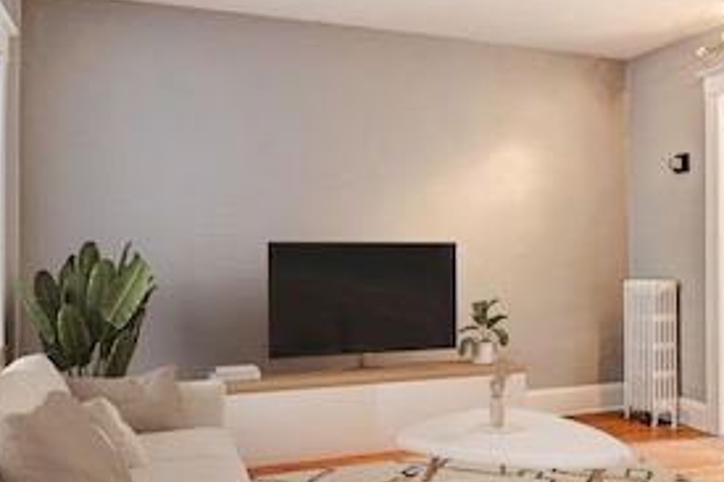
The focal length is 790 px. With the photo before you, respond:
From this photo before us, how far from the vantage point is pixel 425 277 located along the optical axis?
5.13 m

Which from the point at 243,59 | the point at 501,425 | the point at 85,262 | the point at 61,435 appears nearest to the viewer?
the point at 61,435

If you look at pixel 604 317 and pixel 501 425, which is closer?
pixel 501 425

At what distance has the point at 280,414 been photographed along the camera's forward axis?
4625 millimetres

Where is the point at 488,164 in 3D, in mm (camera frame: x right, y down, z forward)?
(906, -534, 5510)

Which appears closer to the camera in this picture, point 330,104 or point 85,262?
point 85,262

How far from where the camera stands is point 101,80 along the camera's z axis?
194 inches

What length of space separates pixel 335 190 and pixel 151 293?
1259 mm

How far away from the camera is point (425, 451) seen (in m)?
3.22

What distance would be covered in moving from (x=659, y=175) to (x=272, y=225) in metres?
2.70

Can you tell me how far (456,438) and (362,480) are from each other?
42.3 inches

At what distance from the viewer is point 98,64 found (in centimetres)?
494

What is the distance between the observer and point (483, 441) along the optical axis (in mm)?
3209

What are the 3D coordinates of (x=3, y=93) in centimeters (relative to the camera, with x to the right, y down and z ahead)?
(-176, -75, 447)

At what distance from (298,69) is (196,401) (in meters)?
2.28

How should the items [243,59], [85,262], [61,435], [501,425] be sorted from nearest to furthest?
[61,435] → [501,425] → [85,262] → [243,59]

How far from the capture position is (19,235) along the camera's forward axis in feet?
15.9

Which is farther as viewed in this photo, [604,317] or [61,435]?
[604,317]

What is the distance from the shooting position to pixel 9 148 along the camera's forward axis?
4.65 metres

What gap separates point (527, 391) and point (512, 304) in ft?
2.07

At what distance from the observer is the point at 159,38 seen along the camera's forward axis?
501 centimetres

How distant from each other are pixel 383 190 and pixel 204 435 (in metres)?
2.27

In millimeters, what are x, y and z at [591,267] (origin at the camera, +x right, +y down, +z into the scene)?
(1718, 199, 5713)
